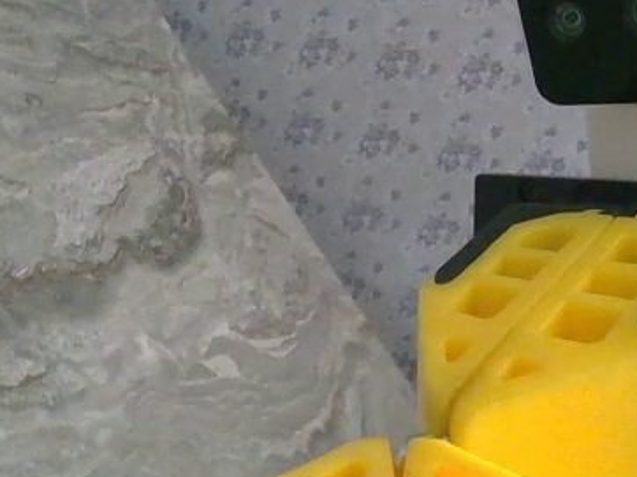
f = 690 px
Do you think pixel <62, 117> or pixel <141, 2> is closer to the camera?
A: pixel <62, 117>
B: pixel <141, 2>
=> A
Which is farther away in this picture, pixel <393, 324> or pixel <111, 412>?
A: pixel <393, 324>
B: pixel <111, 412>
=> A
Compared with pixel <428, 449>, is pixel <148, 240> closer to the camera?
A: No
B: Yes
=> A
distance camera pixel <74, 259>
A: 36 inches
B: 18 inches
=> B
